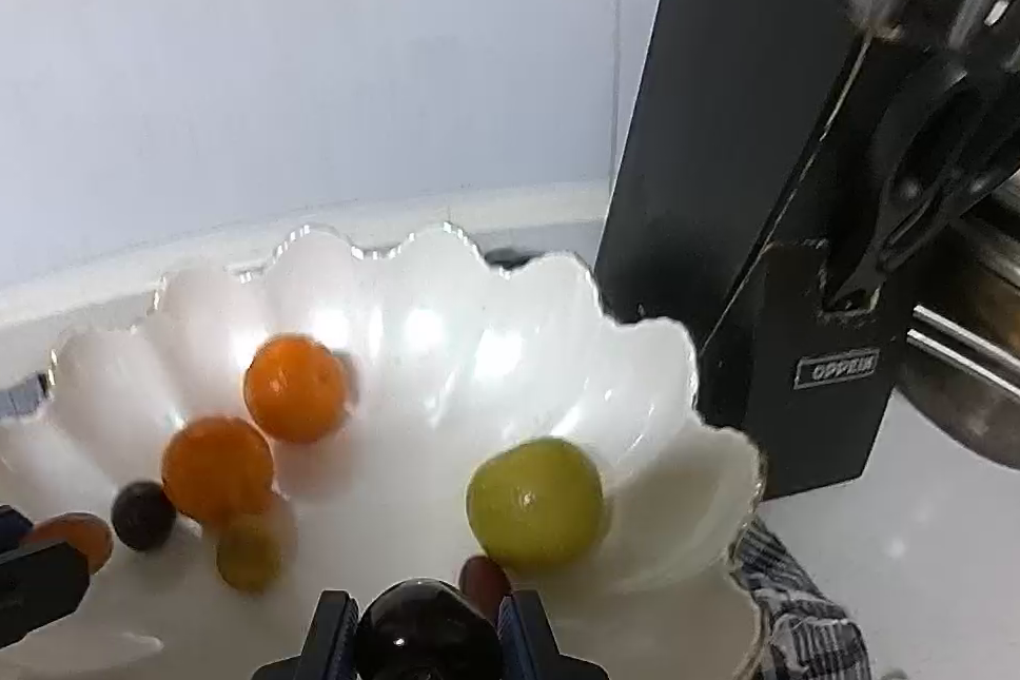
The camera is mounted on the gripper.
If you average the pixel positions of the knife block at pixel (746, 213) and the dark plum, is the result to the left or right of the dark plum? Answer: right
With depth measured from the camera, does `depth(the dark plum) < depth(the green fruit at pixel (531, 503))` hold? Answer: yes
After a horizontal flip of the image, would the knife block at pixel (746, 213) sit on the right side of the green fruit at pixel (531, 503)? Answer: no
If the camera's view of one object were obstructed by the other after lining them up, which would be doing the obstructing, the green fruit at pixel (531, 503) or the dark plum? Answer: the dark plum
Hooking the bowl at pixel (682, 384) and towing it rightward across the picture would take it which way, toward the centre or away from the centre? Answer: away from the centre
Counting pixel rows from the top of the image, which of the knife block at pixel (746, 213) or the dark plum has the higher row index? Answer: the dark plum
